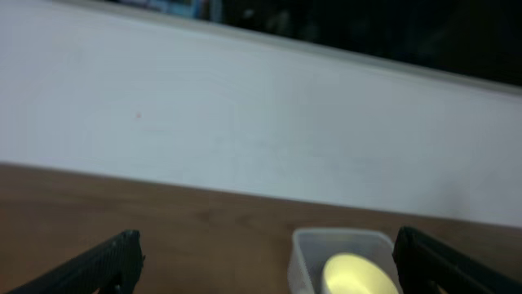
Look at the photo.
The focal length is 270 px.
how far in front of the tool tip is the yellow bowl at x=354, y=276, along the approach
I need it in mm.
241
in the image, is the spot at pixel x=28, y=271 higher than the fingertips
no
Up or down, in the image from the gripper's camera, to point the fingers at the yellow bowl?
down
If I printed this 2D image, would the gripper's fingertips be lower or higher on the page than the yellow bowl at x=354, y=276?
higher
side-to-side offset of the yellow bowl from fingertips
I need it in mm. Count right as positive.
159
